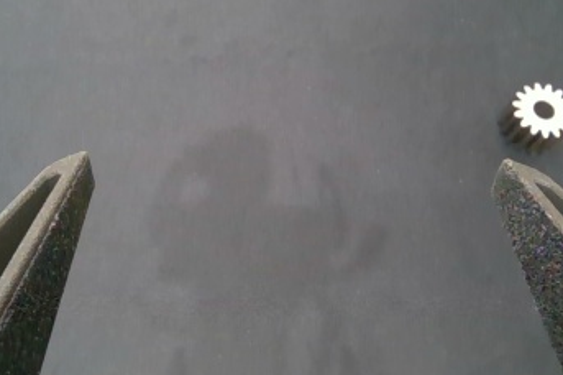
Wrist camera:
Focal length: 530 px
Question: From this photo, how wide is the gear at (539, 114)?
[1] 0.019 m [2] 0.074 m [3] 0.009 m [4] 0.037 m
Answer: 4

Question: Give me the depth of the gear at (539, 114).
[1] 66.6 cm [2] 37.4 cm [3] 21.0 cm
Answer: 2

